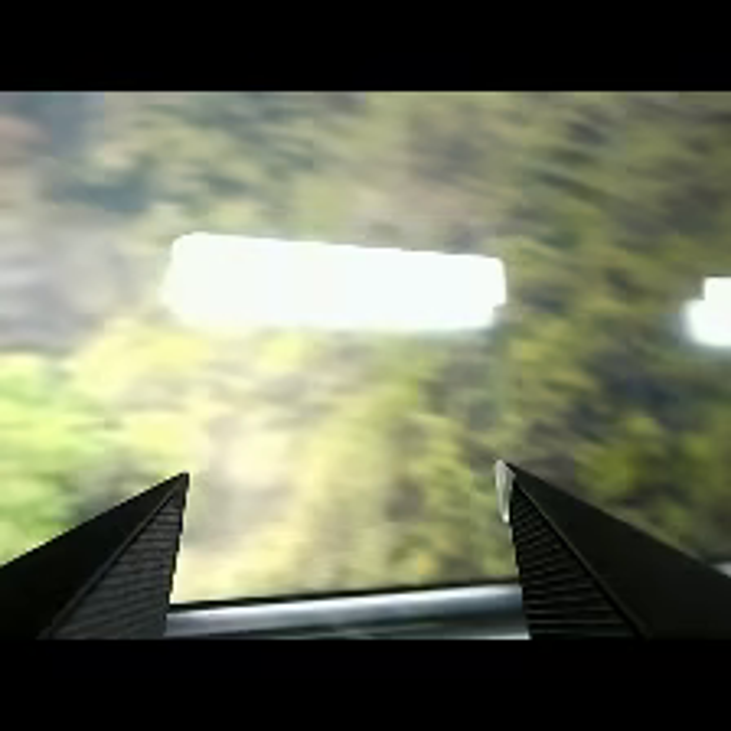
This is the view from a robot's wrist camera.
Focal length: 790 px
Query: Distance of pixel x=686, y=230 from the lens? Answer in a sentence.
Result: Measured from the camera, pixel x=686, y=230 is 50.9 cm away.
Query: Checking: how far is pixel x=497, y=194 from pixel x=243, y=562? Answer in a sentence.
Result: The estimated distance from pixel x=243, y=562 to pixel x=497, y=194 is 25.8 cm.
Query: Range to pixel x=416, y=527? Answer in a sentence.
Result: Pixel x=416, y=527 sits 44.1 cm from the camera.
